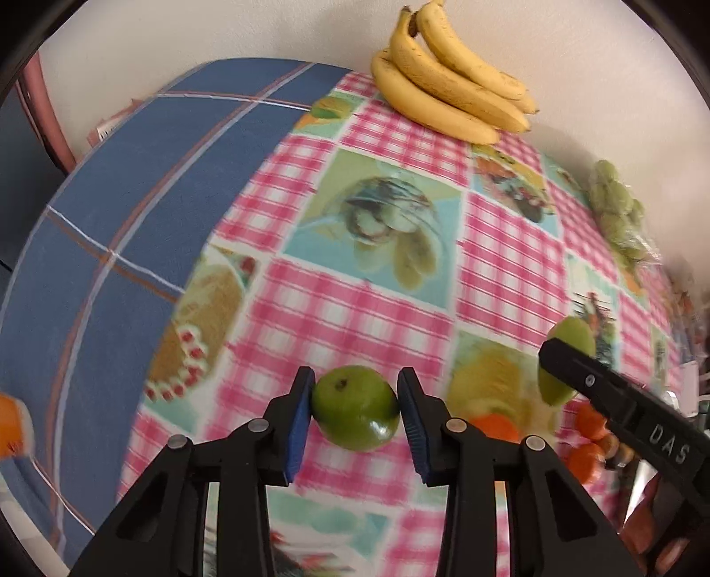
(1) How far is the surface at 338,320 located from the surface at 350,308?
Solution: 11 mm
(2) Checking: how far is the surface at 338,320 from my camera right now?
A) 228 mm
B) 323 mm
C) 161 mm
Solution: C
(3) quick q: the surface at 194,202 under 410 mm from the cam?
A) No
B) Yes
Solution: B
(4) Which is at a greater distance from the camera, the surface at 159,133 or the surface at 350,308?
A) the surface at 350,308
B) the surface at 159,133
Solution: B
(5) Which of these two is further from the camera: the surface at 338,94, the surface at 222,265?
A) the surface at 222,265
B) the surface at 338,94
Solution: B
(6) Find the distance between the surface at 352,261 and the camera.
A) 297 mm
B) 503 mm
C) 175 mm
D) 103 mm
Solution: C
(7) How far do you reckon the surface at 352,261 is from the surface at 159,133?
A) 271 mm
B) 71 mm
C) 139 mm
D) 36 mm
Solution: A
(8) Using depth, how far is the surface at 222,265 from the surface at 338,94?
A) 253 mm
B) 136 mm
Solution: A
